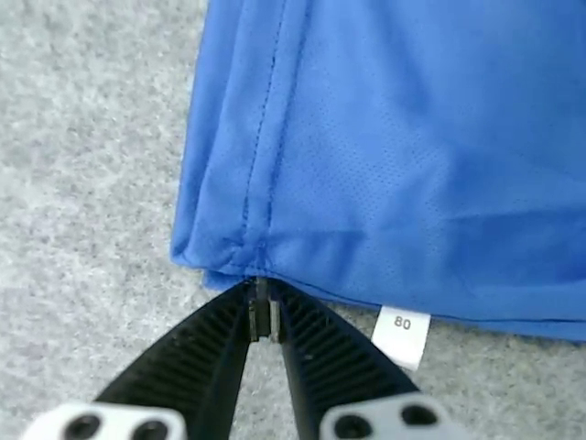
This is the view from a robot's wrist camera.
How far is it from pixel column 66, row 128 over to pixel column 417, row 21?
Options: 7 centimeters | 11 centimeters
11 centimeters
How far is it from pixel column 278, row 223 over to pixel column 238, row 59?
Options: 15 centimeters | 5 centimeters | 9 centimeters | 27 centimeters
5 centimeters
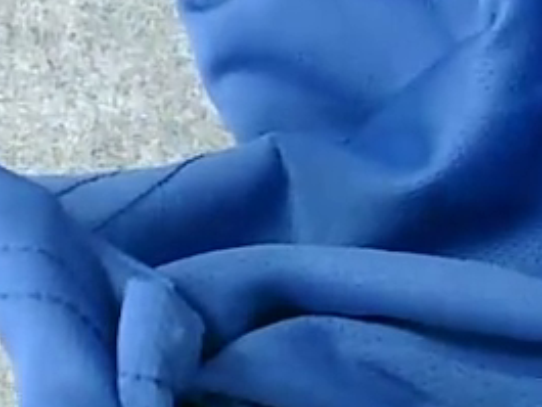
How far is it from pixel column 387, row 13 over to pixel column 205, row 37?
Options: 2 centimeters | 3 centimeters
3 centimeters
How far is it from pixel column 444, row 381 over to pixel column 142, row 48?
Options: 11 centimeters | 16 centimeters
11 centimeters
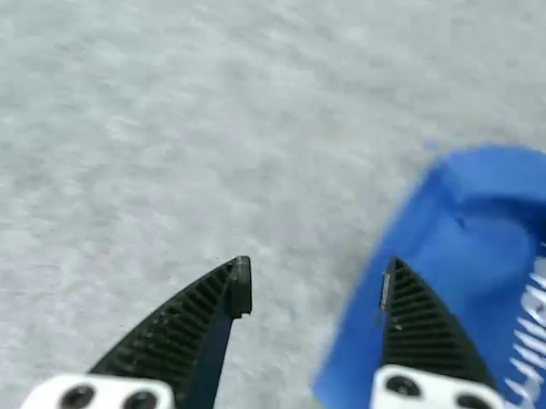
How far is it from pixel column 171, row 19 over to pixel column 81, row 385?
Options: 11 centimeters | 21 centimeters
21 centimeters
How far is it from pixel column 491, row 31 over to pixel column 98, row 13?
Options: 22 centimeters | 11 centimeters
22 centimeters
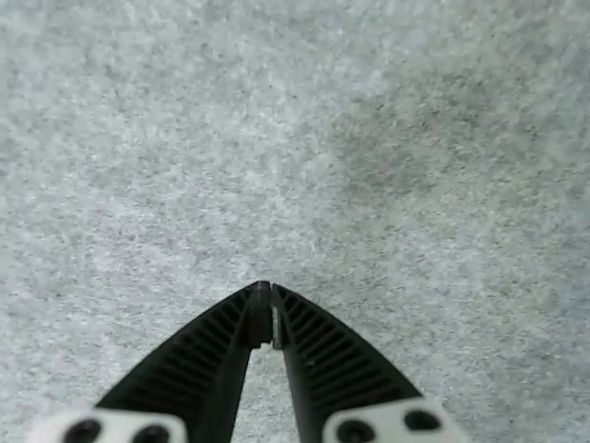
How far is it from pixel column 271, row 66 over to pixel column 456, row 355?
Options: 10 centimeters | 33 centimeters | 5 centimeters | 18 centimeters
18 centimeters
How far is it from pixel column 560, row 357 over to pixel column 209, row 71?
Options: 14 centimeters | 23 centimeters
23 centimeters
